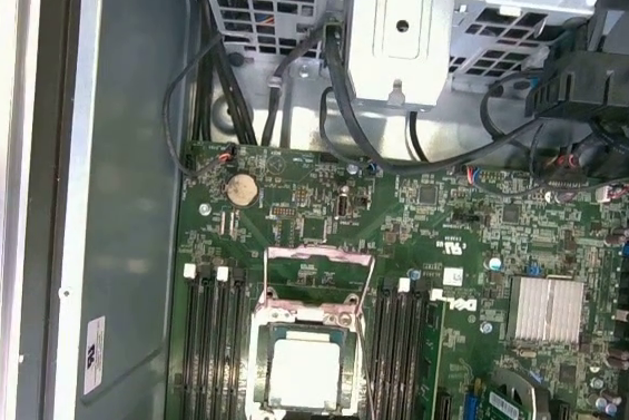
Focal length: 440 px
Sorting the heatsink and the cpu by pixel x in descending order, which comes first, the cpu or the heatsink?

the heatsink

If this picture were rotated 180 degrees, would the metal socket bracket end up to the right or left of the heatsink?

right

